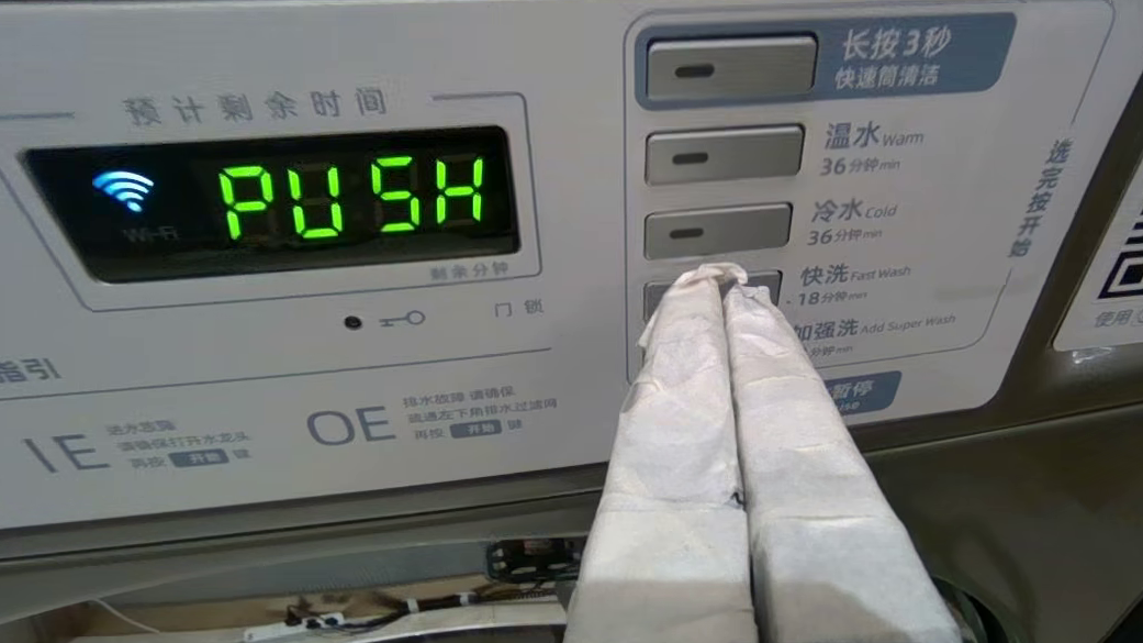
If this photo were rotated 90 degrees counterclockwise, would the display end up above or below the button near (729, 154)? below
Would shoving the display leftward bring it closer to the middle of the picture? no
